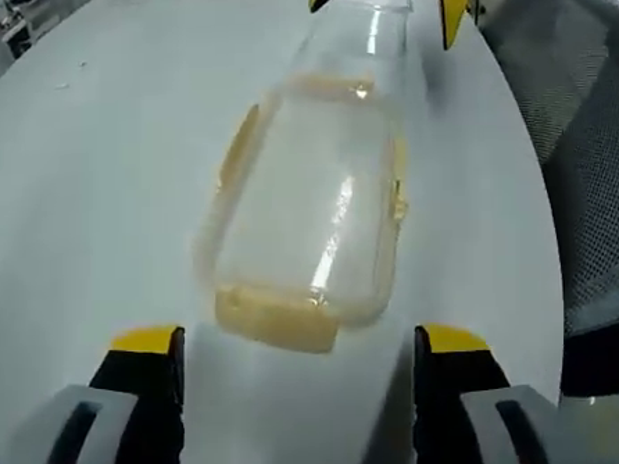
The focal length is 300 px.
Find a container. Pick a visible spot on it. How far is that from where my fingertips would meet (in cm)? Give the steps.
Where the fingertips would meet: pixel (306, 305), depth ≈ 12.4 cm
Container: pixel (296, 247), depth ≈ 16.5 cm
Ahead = object depth - fingertip depth = 16.5 - 12.4 = 4.1 cm
Right of the fingertips ≈ -0.7 cm
Down from the fingertips ≈ -1.8 cm
Straight-line distance = sqrt(ahead^2 + right^2 + down^2) = sqrt(4.1^2 + (-0.7)^2 + (-1.8)^2) = 4.5 cm
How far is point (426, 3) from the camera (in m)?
0.393
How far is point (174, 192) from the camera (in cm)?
18.9
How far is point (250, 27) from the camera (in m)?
0.331
